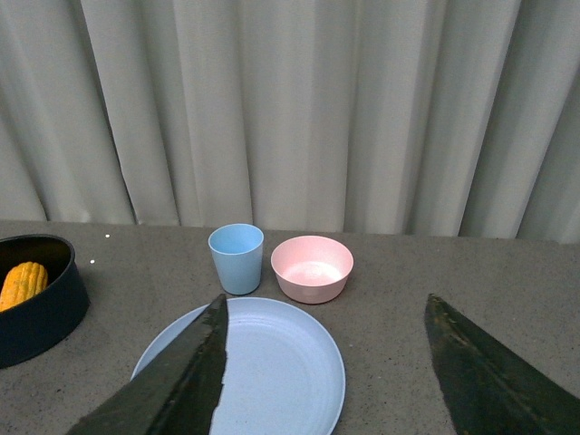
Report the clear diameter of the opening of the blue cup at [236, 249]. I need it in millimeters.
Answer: approximately 74 mm
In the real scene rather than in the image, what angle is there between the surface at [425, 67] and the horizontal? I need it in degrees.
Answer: approximately 89 deg
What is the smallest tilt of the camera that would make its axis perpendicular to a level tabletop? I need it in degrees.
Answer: approximately 60 deg
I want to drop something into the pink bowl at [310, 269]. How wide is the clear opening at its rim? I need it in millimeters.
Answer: approximately 115 mm
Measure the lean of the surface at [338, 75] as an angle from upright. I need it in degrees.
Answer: approximately 1 deg
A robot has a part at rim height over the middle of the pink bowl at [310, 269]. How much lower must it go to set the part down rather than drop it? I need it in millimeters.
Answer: approximately 42 mm
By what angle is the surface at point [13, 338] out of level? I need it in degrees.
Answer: approximately 82 deg
